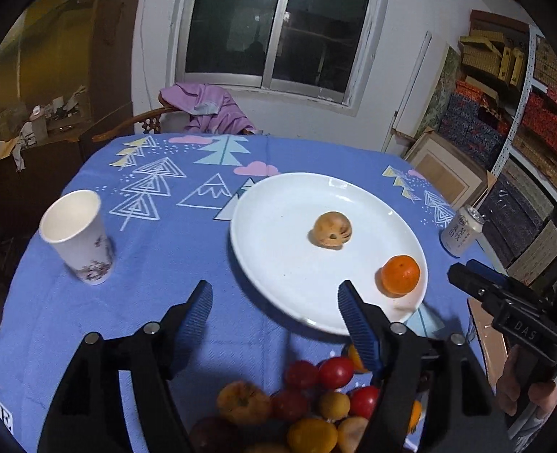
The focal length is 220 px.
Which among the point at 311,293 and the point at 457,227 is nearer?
the point at 311,293

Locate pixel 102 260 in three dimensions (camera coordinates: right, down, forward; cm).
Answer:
(-17.7, 3.4, 17.0)

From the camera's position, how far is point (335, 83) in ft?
3.86

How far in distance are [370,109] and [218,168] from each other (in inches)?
49.54

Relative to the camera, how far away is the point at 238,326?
187mm

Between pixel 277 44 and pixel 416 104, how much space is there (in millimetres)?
974

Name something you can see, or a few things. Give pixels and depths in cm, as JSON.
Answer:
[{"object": "plate", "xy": [278, 264], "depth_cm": 23.9}]

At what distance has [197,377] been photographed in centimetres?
14.4

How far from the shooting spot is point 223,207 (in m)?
0.30

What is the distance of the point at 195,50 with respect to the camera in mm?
943

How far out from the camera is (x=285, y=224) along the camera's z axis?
28.9cm

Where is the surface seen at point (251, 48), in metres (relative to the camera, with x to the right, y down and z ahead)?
(-0.154, -1.043, 0.982)

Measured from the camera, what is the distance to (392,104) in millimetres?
1158

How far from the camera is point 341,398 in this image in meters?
0.13

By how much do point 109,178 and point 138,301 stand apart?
0.26 m

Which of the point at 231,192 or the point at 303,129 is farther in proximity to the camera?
the point at 303,129

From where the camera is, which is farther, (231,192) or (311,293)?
(231,192)

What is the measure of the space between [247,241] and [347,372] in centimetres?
16.3
